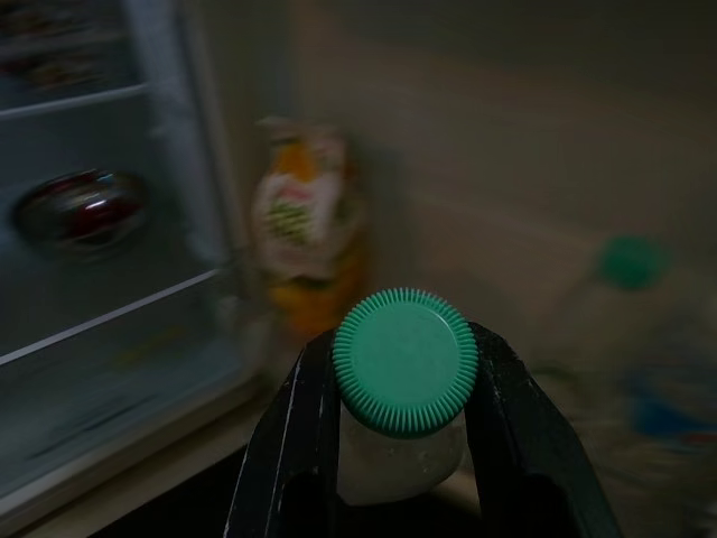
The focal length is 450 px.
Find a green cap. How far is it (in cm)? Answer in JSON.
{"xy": [403, 361], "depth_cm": 8.6}
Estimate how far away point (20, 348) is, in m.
0.494
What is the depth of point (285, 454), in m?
0.071
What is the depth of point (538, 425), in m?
0.072
